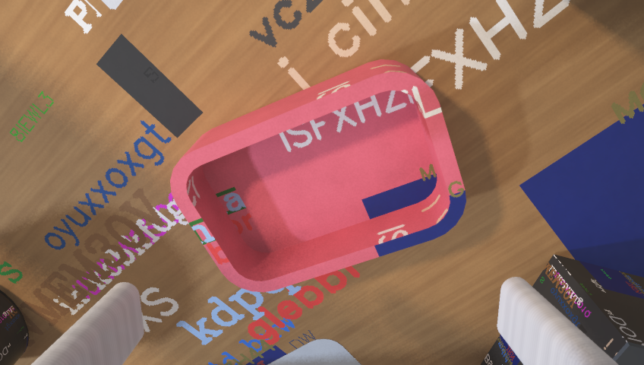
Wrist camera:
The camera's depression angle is 64°.
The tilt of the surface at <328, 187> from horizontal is 0°.
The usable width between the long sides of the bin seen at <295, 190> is 59 millimetres.
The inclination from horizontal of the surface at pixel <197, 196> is 90°.
